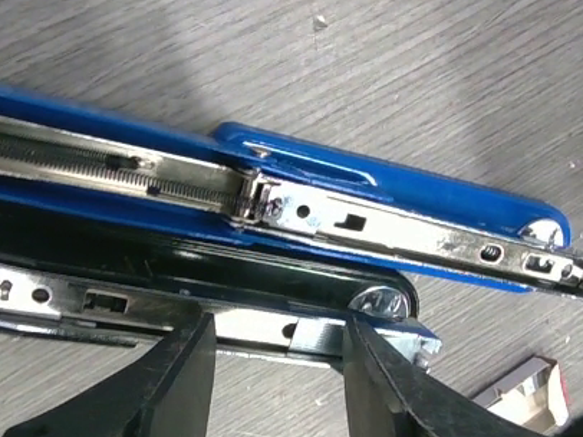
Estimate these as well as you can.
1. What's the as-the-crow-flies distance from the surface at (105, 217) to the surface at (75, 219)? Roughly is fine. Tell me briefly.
Just about 0.01 metres.
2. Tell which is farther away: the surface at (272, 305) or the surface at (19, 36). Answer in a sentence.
The surface at (272, 305) sits farther back.
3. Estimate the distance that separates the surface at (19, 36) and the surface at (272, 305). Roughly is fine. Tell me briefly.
Looks like 0.10 metres.
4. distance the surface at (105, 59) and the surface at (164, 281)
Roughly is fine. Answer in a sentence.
My estimate is 0.06 metres.
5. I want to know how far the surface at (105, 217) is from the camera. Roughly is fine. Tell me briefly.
0.14 metres, roughly.
